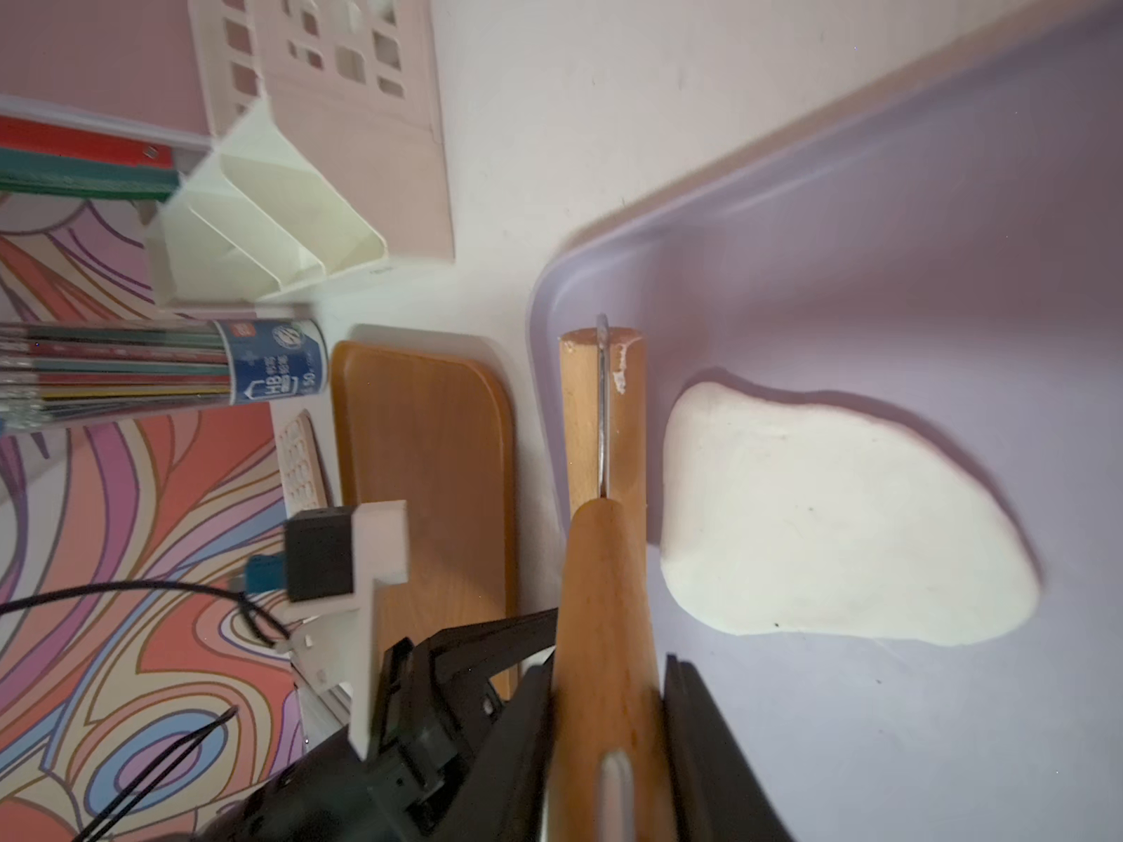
To fit around the dough, the fingers should spread 7.8 centimeters.
Measured from the camera, the dough is 17.2 centimeters away.
Straight-line distance, the roller at (582, 437) to the lavender tray at (1056, 292): 13.9 centimeters.
Measured from the camera, the lavender tray is 12.8 centimeters away.
